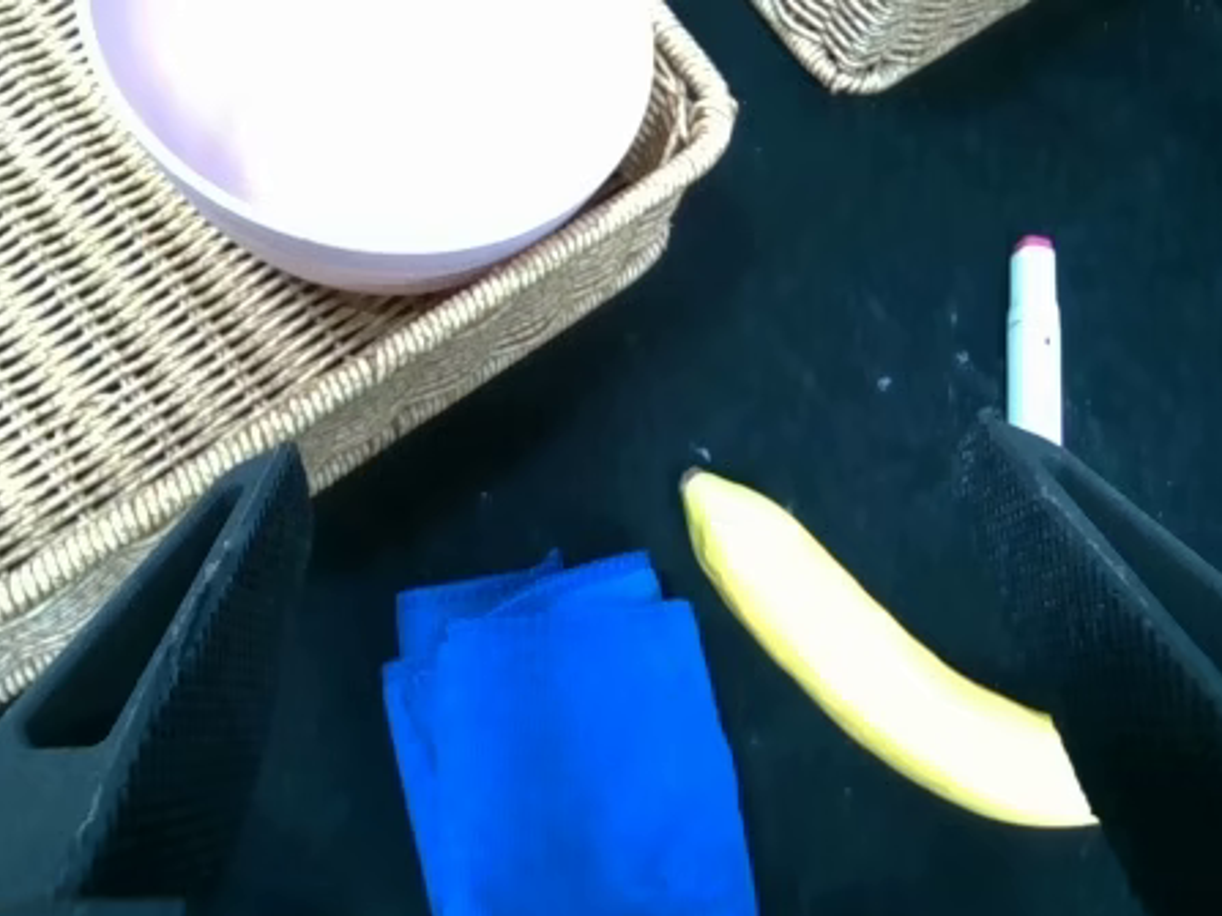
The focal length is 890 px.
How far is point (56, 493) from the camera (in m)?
0.255
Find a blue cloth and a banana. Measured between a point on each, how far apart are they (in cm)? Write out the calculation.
Blue cloth: at (564, 756), depth ~ 23.3 cm
Banana: at (977, 747), depth ~ 26.5 cm
Difference across the image ~ 12.5 cm
Depth difference = 26.5 - 23.3 = 3.2 cm
Distance = sqrt(difference across the image**2 + depth difference**2) = sqrt(12.5**2 + 3.2**2) = 12.9 cm
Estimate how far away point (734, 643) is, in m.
0.287
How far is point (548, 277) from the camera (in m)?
0.245
